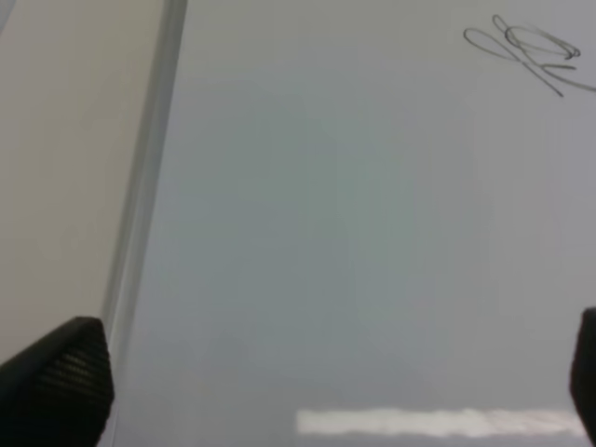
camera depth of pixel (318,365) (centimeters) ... 37.2
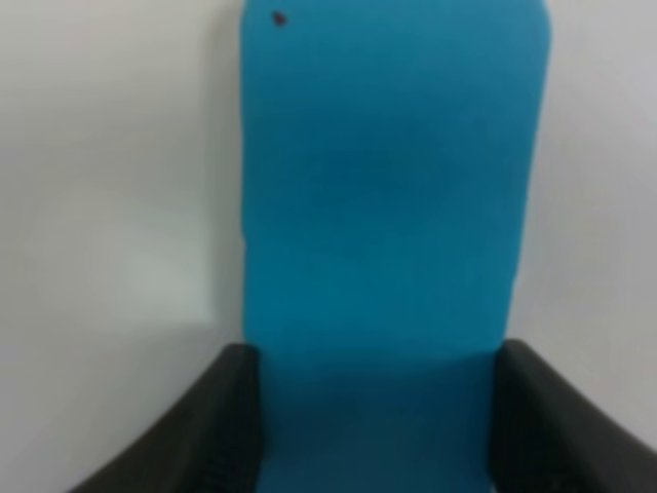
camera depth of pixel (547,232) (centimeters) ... 13.8
